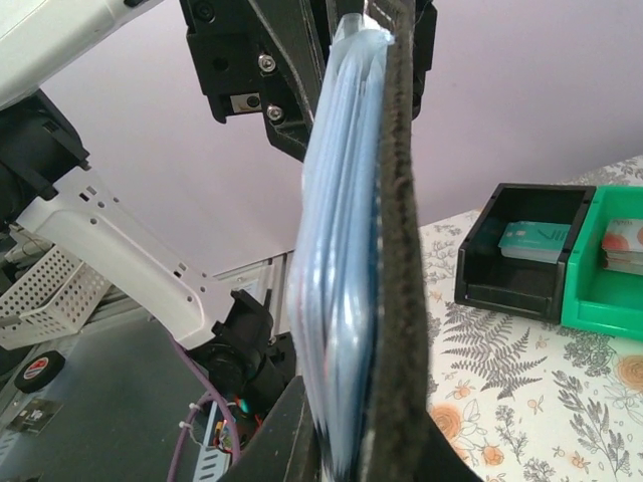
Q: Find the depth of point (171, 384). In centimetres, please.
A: 63.3 cm
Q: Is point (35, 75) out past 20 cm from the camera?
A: yes
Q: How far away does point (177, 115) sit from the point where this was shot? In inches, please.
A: 25.6 in
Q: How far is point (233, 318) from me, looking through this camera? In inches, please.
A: 17.7 in
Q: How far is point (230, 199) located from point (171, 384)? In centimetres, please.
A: 30.2 cm
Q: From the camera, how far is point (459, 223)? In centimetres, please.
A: 67.4 cm
